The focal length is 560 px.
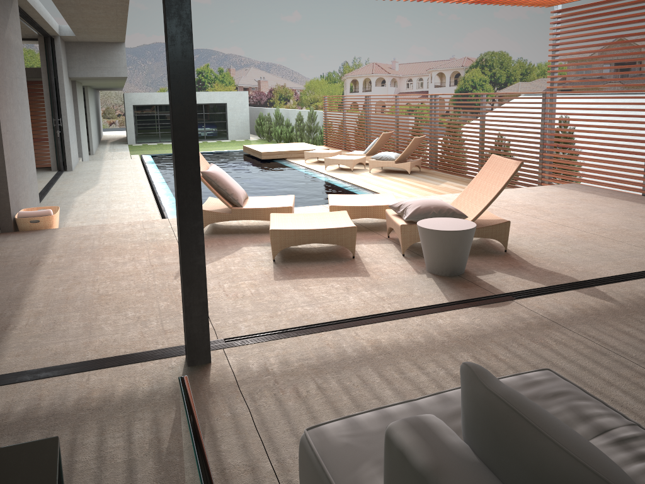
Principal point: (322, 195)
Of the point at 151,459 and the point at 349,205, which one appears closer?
the point at 151,459

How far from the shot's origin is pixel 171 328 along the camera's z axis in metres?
3.53

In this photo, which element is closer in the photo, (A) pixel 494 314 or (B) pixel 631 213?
(A) pixel 494 314

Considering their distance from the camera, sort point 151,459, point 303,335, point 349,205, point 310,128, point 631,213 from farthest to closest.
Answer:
point 310,128, point 631,213, point 349,205, point 303,335, point 151,459

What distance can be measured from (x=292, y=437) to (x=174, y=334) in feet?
4.43

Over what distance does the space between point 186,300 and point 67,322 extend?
1.24 metres

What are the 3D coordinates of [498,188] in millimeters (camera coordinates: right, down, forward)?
(1597, -65, 5050)

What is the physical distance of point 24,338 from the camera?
343 cm

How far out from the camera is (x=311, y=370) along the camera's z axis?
2.91 m

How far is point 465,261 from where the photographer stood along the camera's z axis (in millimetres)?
4470

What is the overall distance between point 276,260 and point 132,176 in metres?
8.73

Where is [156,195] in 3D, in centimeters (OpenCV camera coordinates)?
(-304, 1, 1018)

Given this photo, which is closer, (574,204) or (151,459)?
(151,459)

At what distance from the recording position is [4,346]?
3313mm

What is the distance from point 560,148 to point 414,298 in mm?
7356

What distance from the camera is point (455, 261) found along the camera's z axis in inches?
174

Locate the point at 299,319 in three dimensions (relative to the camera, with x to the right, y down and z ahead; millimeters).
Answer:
(-150, 813, 3636)

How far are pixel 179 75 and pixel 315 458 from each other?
6.13 feet

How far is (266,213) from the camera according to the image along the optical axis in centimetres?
588

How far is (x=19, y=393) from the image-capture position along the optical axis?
8.99 ft

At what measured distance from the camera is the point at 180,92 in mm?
2746

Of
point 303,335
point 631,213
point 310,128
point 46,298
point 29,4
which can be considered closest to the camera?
point 303,335

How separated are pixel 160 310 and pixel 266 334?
2.99 ft
